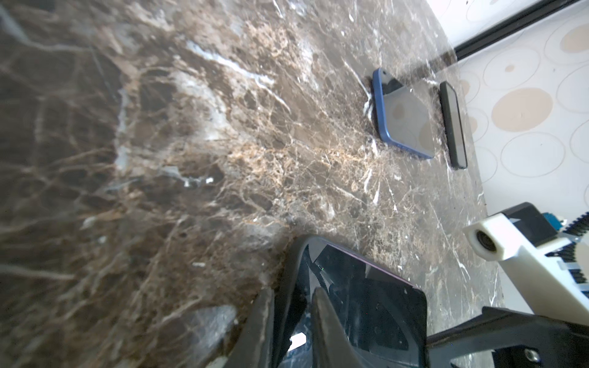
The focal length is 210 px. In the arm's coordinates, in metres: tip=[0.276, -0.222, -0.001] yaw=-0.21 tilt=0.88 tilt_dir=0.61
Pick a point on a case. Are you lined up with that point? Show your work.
Case: at (291, 258)
Going straight down, the gripper lands at: (288, 303)
Offset right in the picture ≈ 0.007 m
Offset up in the picture ≈ 0.017 m
Picture right, in the arm's axes = (cos(yaw), sin(yaw)) = (cos(-0.21), sin(-0.21)) = (0.978, -0.208)
Picture up, in the arm's axes = (-sin(yaw), cos(yaw)) = (0.208, 0.978)
Move = offset right × picture right + offset up × picture up = 0.007 × (0.978, -0.208) + 0.017 × (0.208, 0.978) = (0.010, 0.015) m
Goal = tip + move = (0.276, -0.222) + (0.010, 0.015) = (0.286, -0.207) m
Length of the move = √(0.010² + 0.015²) = 0.018 m
Lined up (within 0.02 m)? 0.018 < 0.02, so yes
